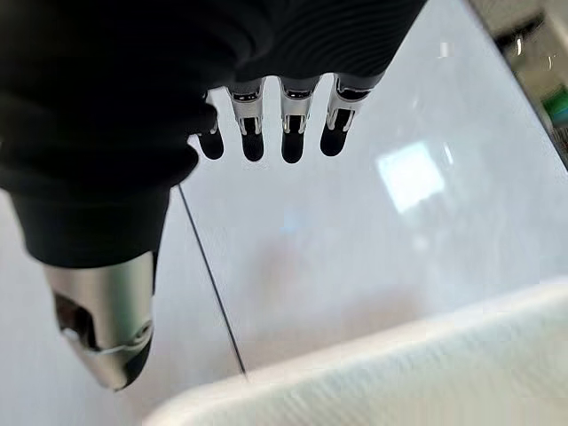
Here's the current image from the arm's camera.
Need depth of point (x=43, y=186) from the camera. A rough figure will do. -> 5 centimetres
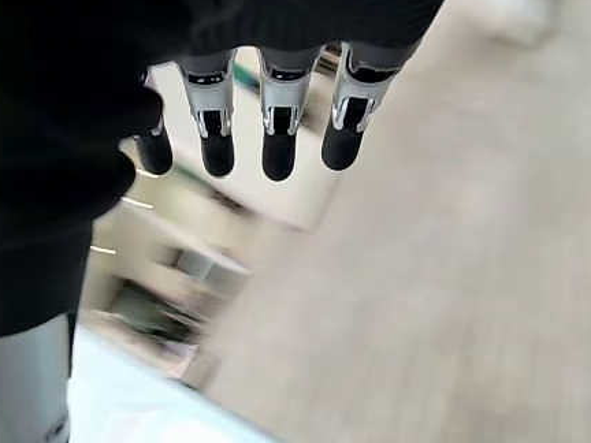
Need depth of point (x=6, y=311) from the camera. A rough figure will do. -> 6 centimetres
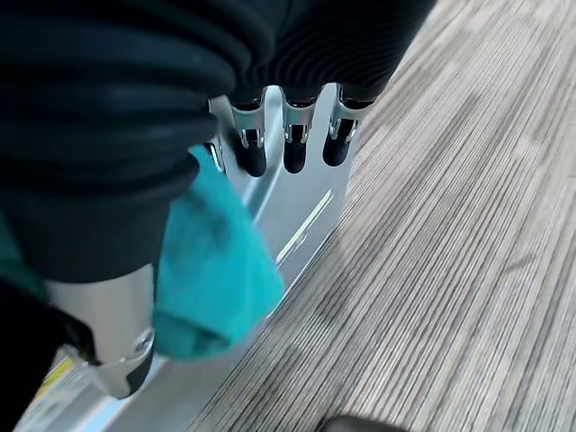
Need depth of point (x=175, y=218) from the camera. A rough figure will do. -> 11 centimetres
